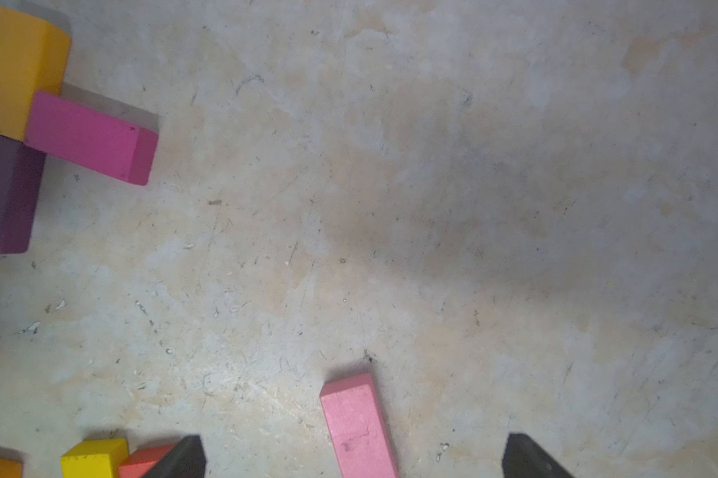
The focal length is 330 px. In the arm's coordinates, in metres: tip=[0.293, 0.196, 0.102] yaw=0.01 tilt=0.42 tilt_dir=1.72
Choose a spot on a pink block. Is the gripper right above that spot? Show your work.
Pink block: at (72, 132)
Spot straight below the gripper: (369, 340)
Error right in the picture: about -0.151 m
Error up in the picture: about 0.103 m
Picture right, in the arm's axes = (cos(yaw), sin(yaw)) = (cos(0.01), sin(0.01)) = (1.000, 0.010)
Picture up, in the arm's axes = (-sin(yaw), cos(yaw)) = (-0.010, 1.000)
Move = error right * picture right + error up * picture up = -0.151 * (1.000, 0.010) + 0.103 * (-0.010, 1.000) = (-0.152, 0.101) m
Target = tip + move = (0.293, 0.196) + (-0.152, 0.101) = (0.141, 0.297) m
Distance to move = sqrt((-0.152)^2 + 0.101^2) = 0.182 m
Lined up (within 0.02 m)? 0.182 >= 0.02, so no
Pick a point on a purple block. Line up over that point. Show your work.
Purple block: at (4, 164)
Spot straight below the gripper: (369, 340)
Error right in the picture: about -0.189 m
Error up in the picture: about 0.088 m
Picture right, in the arm's axes = (cos(yaw), sin(yaw)) = (cos(0.01), sin(0.01)) = (1.000, 0.010)
Picture up, in the arm's axes = (-sin(yaw), cos(yaw)) = (-0.010, 1.000)
Move = error right * picture right + error up * picture up = -0.189 * (1.000, 0.010) + 0.088 * (-0.010, 1.000) = (-0.190, 0.086) m
Target = tip + move = (0.293, 0.196) + (-0.190, 0.086) = (0.103, 0.282) m
Distance to move = sqrt((-0.190)^2 + 0.086^2) = 0.209 m
Lined up already (within 0.02 m)? 0.209 >= 0.02, so no
